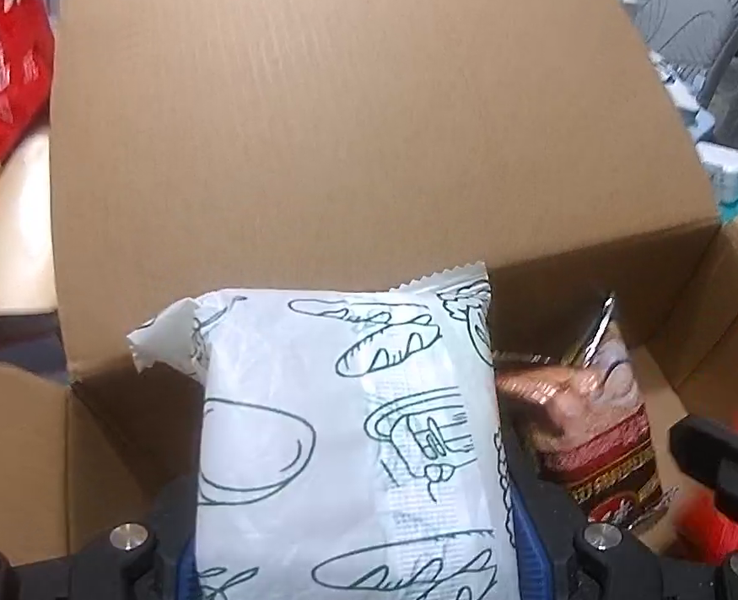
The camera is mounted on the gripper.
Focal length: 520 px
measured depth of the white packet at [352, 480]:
77 millimetres
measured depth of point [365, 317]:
96 millimetres
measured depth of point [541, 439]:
156 millimetres
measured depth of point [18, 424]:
106 millimetres
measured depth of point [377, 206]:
149 millimetres
